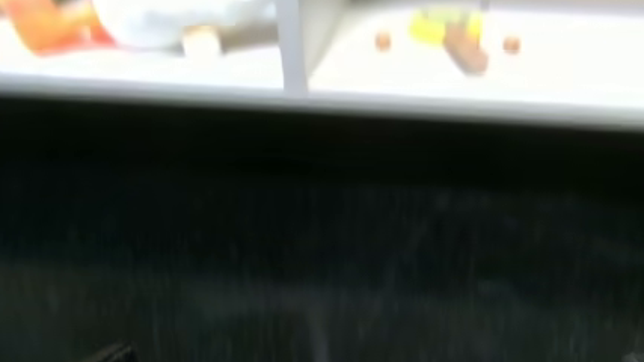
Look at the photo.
Q1. How far from the camera would you say the point at column 599, row 297 is? Answer in inches. Number only.
A1. 10.1

Q2. Along the viewing direction, how far away is the point at column 596, row 113? Answer in inches. Number only.
A2. 10.0

Q3. Out of the point at column 373, row 213 and the point at column 36, row 356, which is closer in?
A3. point at column 36, row 356

Q4. which is deeper the point at column 92, row 125 or the point at column 335, row 240
A4. point at column 92, row 125

Q5. Depth of the point at column 608, row 44 from the viewer? Answer in inches. Number only.
A5. 12.3

